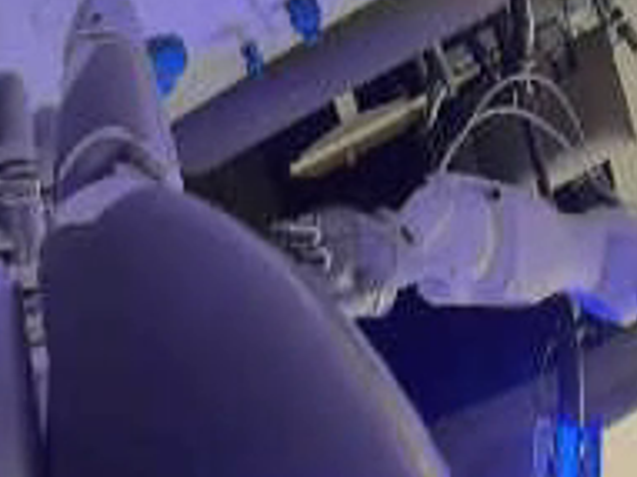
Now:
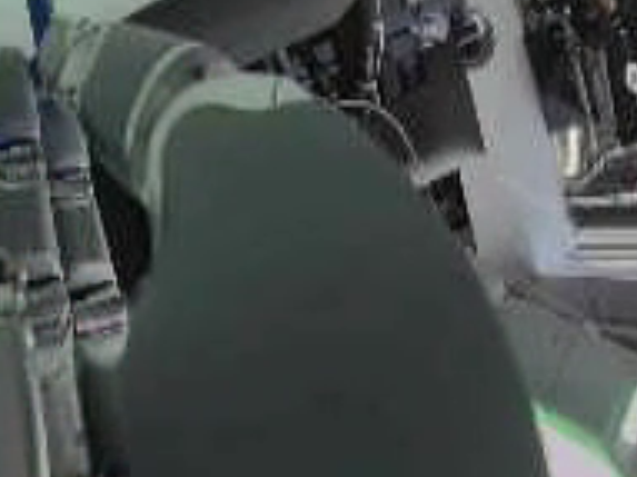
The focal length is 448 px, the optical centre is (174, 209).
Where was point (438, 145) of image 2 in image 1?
[594, 130]
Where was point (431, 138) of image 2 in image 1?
[589, 123]
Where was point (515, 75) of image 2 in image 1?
out of view
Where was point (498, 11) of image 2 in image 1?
out of view
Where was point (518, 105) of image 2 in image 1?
out of view
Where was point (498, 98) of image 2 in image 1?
out of view
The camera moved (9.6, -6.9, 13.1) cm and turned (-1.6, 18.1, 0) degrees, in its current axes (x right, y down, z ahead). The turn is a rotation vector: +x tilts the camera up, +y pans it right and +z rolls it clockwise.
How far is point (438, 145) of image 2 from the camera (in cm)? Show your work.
Match in image 1: (594, 130)
Lens distortion: too large to triangulate
Depth ≈ 141.6 cm
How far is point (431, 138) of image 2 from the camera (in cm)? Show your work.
Match in image 1: (589, 123)
Lens distortion: too large to triangulate
Depth ≈ 141.5 cm
